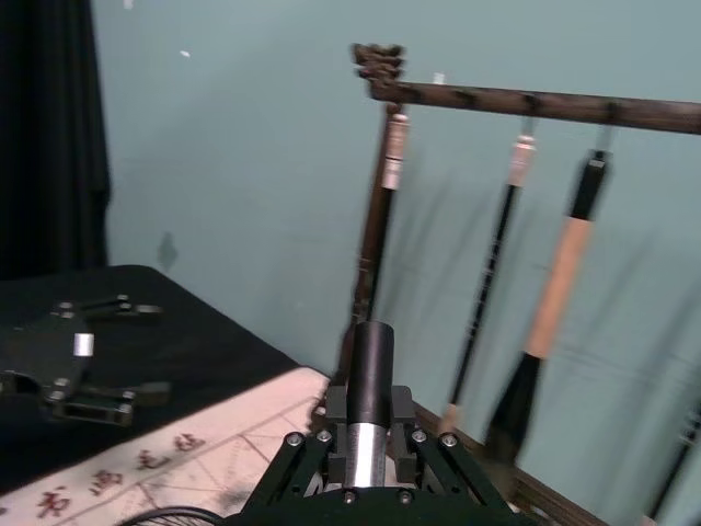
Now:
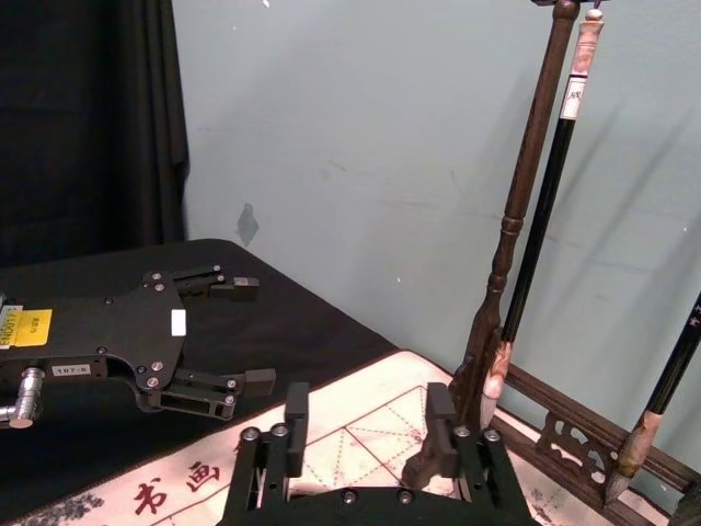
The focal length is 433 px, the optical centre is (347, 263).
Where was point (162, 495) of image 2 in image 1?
[65, 501]
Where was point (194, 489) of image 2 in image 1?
[97, 493]
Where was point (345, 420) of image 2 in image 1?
[242, 428]
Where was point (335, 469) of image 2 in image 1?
[229, 470]
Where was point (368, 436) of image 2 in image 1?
[262, 441]
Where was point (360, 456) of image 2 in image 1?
[253, 458]
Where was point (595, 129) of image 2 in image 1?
[438, 187]
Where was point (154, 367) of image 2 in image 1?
[59, 383]
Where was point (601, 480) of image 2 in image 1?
hidden
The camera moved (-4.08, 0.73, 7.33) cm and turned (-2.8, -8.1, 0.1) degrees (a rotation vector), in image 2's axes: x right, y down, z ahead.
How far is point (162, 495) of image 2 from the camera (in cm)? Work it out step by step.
Same point in image 1: (65, 501)
Lens distortion: small
Without the rotation = (65, 501) rotated by (2.8, 8.1, -0.1) degrees = (151, 458)
Shift in y = 458 - 495 = -37 px
Pixels from centre = 458 - 263 = 195 px
Depth = (focal length · move down - pixels from centre · move ahead) / shift = (433 · 0.73 - 195 · 7.33) / (-37) = (316.09 - 1429.35) / (-37) = -1113.26 / (-37) = 30.1 cm
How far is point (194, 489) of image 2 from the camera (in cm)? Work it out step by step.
Same point in image 1: (97, 493)
Lens distortion: small
Without the rotation = (97, 493) rotated by (2.8, 8.1, -0.1) degrees = (178, 453)
Shift in y = 453 - 489 = -36 px
Pixels from centre = 453 - 263 = 190 px
Depth = (focal length · move down - pixels from centre · move ahead) / shift = (433 · 0.73 - 190 · 7.33) / (-36) = (316.09 - 1392.7) / (-36) = -1076.61 / (-36) = 29.9 cm
